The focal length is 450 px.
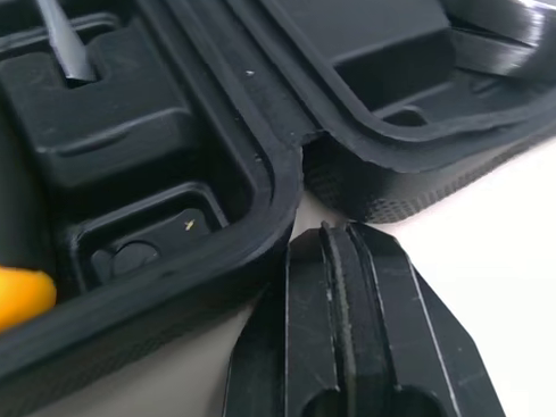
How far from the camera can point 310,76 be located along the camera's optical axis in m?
0.09

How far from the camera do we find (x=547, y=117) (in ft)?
0.29

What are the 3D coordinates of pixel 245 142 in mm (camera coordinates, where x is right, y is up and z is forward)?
(-6, 12, 79)

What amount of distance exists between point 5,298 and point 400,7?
0.320 ft

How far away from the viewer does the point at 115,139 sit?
8.6cm

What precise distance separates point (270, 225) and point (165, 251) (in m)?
0.03

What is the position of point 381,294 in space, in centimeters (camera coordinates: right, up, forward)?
(1.5, -1.3, 6.6)

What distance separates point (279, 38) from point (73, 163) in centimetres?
4.8

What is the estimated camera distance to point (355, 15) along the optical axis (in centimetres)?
10.1

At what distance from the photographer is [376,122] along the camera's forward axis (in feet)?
0.26

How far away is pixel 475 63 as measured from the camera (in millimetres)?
110

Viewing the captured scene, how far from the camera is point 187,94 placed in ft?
0.29

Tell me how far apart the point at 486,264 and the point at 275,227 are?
0.06 meters

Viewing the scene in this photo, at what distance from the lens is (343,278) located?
0.07 meters

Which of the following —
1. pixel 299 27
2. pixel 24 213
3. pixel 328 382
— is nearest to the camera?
pixel 328 382

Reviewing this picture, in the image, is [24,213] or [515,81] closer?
[24,213]

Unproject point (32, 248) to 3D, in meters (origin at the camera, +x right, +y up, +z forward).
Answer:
(-0.039, -0.006, 0.074)

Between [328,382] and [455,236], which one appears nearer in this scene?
[328,382]

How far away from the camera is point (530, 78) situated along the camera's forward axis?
10.7 cm

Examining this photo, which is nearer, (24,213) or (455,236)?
(24,213)

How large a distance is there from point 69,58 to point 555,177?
0.12m

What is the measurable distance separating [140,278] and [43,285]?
0.02 meters

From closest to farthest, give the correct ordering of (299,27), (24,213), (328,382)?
(328,382), (24,213), (299,27)
